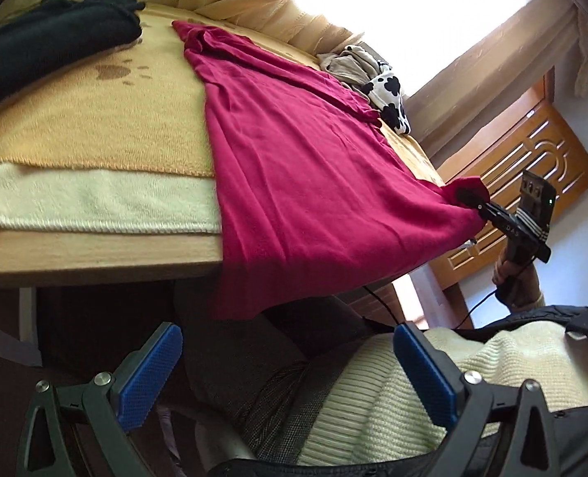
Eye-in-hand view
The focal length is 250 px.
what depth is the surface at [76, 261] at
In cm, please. 8.6 cm
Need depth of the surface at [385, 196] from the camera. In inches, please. 10.3 in
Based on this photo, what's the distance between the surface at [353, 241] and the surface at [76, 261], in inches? 7.2 in
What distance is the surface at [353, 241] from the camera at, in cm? 19.2 cm
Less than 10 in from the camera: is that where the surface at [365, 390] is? yes
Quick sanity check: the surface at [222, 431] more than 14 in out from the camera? no
